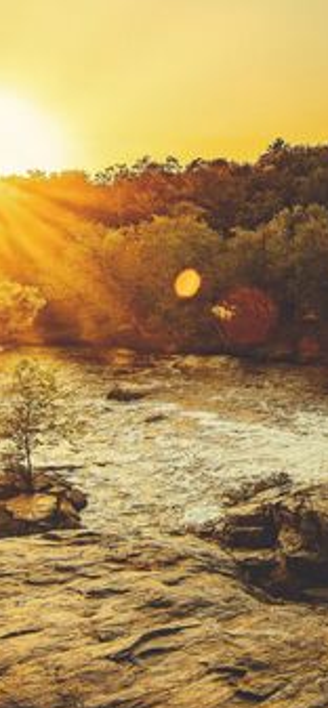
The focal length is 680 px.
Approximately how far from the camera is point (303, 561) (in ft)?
29.9

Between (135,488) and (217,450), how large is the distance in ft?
11.0

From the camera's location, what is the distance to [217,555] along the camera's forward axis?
846cm

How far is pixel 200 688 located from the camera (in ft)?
16.9

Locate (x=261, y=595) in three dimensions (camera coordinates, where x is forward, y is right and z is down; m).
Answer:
(7.42, 1.02, 2.47)

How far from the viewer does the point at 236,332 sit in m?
32.1

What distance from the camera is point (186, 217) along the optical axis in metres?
35.2

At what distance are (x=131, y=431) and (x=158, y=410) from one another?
98.8 inches

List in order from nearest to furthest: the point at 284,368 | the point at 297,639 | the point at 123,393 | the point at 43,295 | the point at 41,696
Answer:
the point at 41,696, the point at 297,639, the point at 123,393, the point at 284,368, the point at 43,295

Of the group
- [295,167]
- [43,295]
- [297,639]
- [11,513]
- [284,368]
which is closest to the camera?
[297,639]

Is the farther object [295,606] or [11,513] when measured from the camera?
[11,513]

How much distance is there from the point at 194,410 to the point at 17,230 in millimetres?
27524

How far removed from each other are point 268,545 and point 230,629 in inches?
166

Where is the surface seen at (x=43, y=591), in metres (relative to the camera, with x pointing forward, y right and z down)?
(6.96, -1.17, 2.26)

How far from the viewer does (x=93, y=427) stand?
20.1 m

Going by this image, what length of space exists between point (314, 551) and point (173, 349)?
2369 cm

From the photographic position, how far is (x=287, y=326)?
32221mm

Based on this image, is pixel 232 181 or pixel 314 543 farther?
pixel 232 181

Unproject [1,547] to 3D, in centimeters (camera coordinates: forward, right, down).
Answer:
(830, -189, 221)

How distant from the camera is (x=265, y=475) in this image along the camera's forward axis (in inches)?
602

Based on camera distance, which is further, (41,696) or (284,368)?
(284,368)

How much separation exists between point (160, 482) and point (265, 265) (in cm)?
1963

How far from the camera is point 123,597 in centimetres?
680
